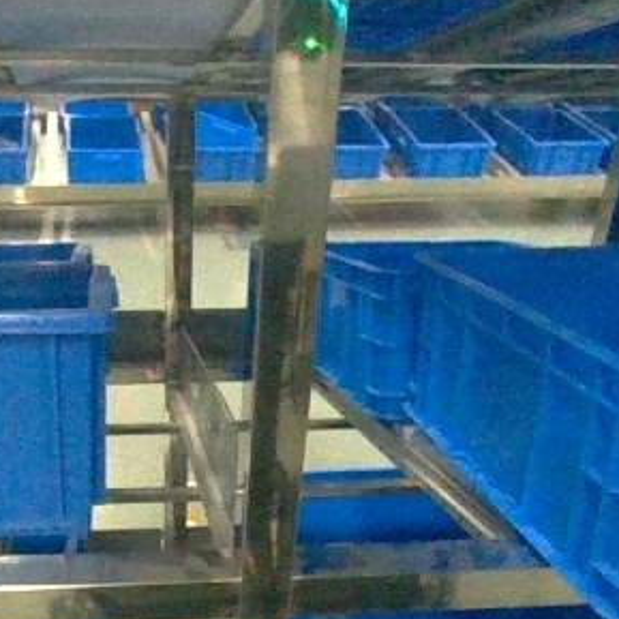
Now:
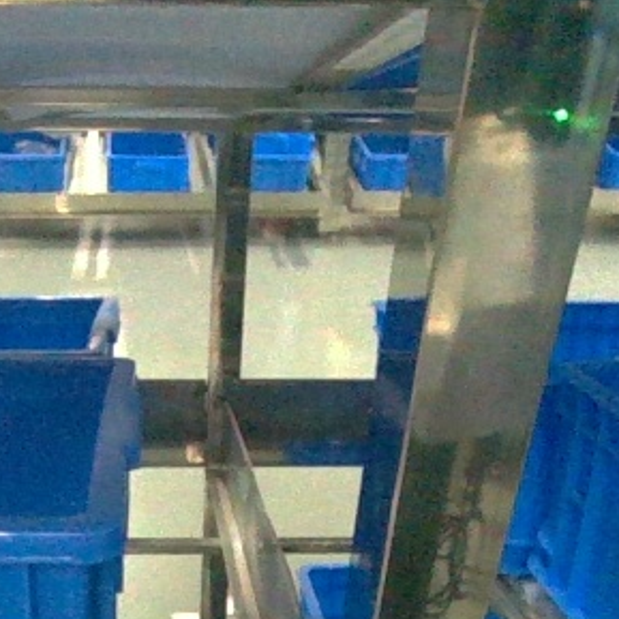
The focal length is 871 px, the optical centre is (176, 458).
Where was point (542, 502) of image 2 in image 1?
[411, 360]
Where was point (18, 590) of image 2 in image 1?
[48, 353]
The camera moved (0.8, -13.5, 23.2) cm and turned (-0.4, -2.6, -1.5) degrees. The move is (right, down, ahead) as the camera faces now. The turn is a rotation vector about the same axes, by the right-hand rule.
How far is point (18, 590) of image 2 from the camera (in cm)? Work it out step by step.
In image 1: (48, 353)
Lens distortion: small
Corrected for the turn = (48, 353) rotated by (0.4, 2.6, 1.5) degrees = (91, 345)
Disparity in y = 345 − 590 = -245 px
Pixels from centre = 345 − 458 = -113 px
Depth = (focal length × move down − pixels from centre × move ahead) / disparity = (871 × (-13.5) − (-113) × 23.2) / (-245) = (-11758.5 − (-2621.6)) / (-245) = -9136.9 / (-245) = 37.3 cm
